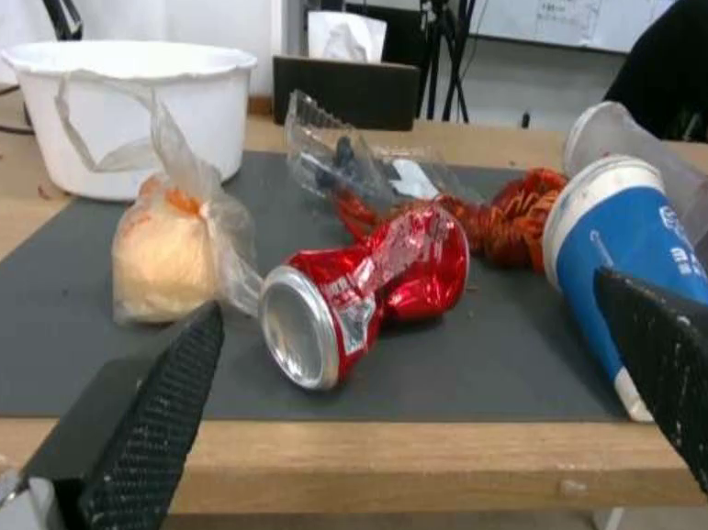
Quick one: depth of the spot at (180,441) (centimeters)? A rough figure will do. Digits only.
10
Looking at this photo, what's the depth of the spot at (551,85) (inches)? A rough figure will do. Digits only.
109
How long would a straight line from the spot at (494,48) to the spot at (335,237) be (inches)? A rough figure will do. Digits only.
103
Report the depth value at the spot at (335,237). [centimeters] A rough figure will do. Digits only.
40
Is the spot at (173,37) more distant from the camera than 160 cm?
no
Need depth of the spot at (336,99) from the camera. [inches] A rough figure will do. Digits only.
27
